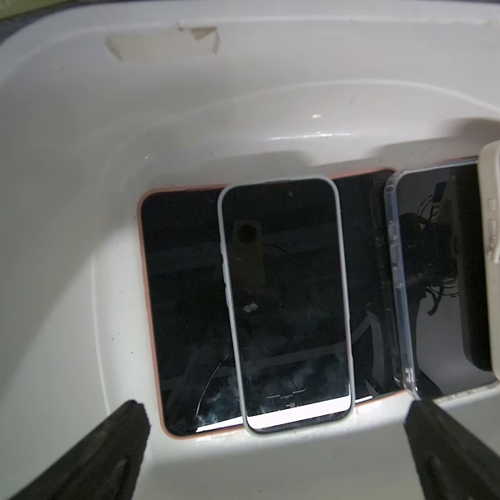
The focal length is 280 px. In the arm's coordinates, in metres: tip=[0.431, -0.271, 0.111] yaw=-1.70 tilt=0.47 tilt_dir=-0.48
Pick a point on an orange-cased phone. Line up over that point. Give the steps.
Orange-cased phone: at (181, 302)
Going straight down, the gripper lands at: (255, 338)
Gap right in the image ≈ -0.044 m
Gap up in the image ≈ 0.021 m
Image right, in the arm's axes = (cos(yaw), sin(yaw)) = (cos(-1.70), sin(-1.70)) = (-0.129, -0.992)
Image up, in the arm's axes = (-sin(yaw), cos(yaw)) = (0.992, -0.129)
Move = gap right * image right + gap up * image up = -0.044 * (-0.129, -0.992) + 0.021 * (0.992, -0.129) = (0.027, 0.041) m
Goal = tip + move = (0.431, -0.271) + (0.027, 0.041) = (0.458, -0.230) m
Distance to move = sqrt(0.027^2 + 0.041^2) = 0.049 m
Already lined up (within 0.02 m)? 0.049 >= 0.02, so no
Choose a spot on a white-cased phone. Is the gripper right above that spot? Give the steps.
White-cased phone: at (286, 302)
Going straight down, the gripper lands at: (255, 338)
Gap right in the image ≈ 0.019 m
Gap up in the image ≈ 0.020 m
Image right, in the arm's axes = (cos(yaw), sin(yaw)) = (cos(-1.70), sin(-1.70)) = (-0.129, -0.992)
Image up, in the arm's axes = (-sin(yaw), cos(yaw)) = (0.992, -0.129)
Move = gap right * image right + gap up * image up = 0.019 * (-0.129, -0.992) + 0.020 * (0.992, -0.129) = (0.017, -0.021) m
Goal = tip + move = (0.431, -0.271) + (0.017, -0.021) = (0.448, -0.292) m
Distance to move = sqrt(0.017^2 + (-0.021)^2) = 0.027 m
Lined up (within 0.02 m)? 0.027 >= 0.02, so no
